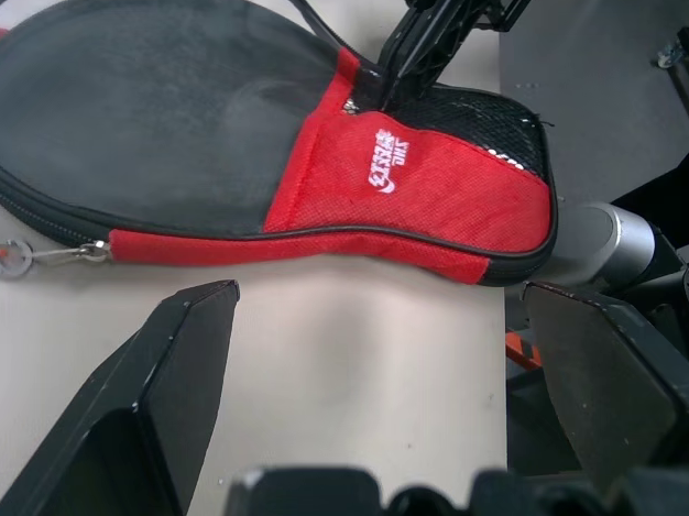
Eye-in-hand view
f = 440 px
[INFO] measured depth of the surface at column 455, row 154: 0.20 m
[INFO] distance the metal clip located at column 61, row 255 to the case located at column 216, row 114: 0.09 m
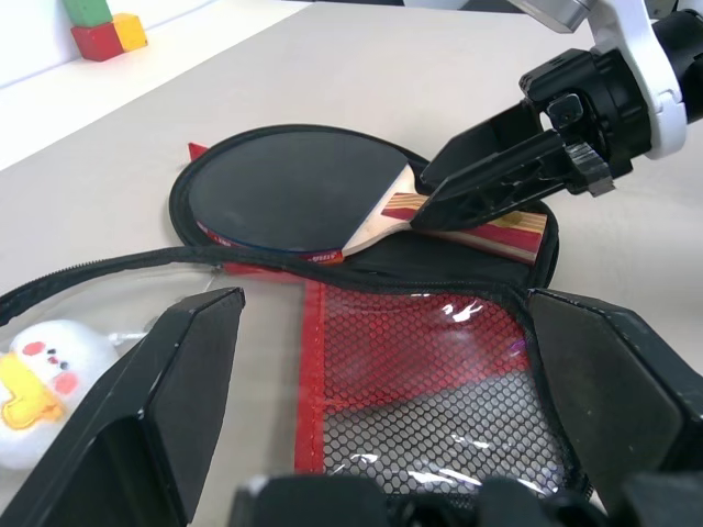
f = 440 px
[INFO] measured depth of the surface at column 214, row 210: 0.29 m
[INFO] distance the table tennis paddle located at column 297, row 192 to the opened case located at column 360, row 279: 0.11 m
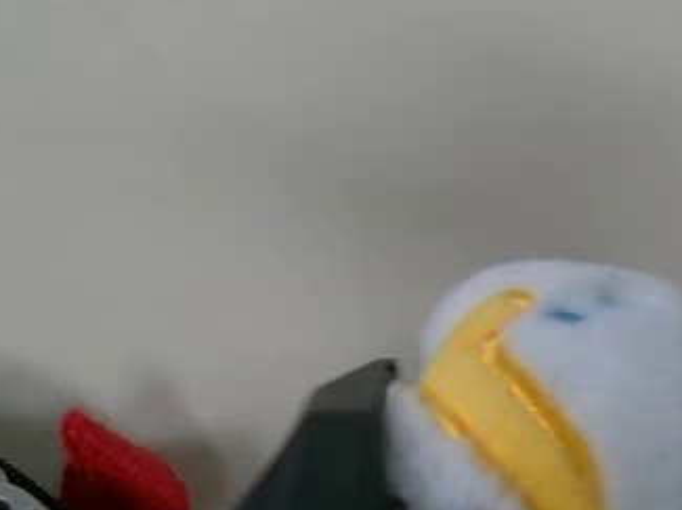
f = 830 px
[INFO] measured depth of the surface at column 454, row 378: 0.08 m
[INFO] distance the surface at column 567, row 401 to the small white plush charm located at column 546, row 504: 0.01 m
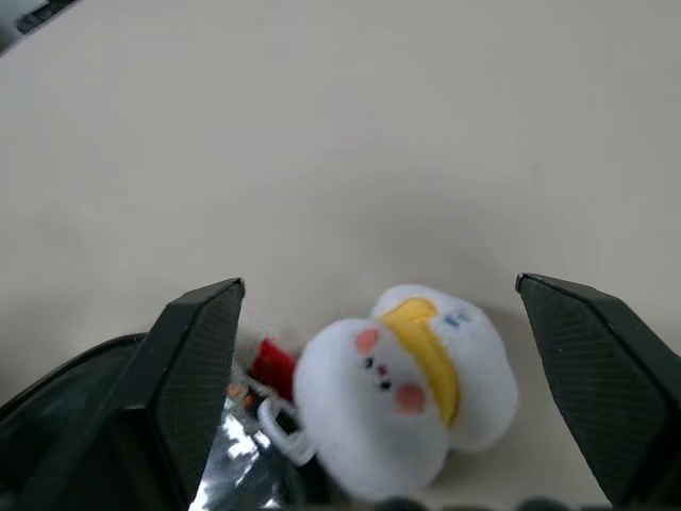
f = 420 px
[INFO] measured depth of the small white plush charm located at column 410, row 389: 0.13 m
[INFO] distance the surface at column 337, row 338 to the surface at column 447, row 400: 0.04 m
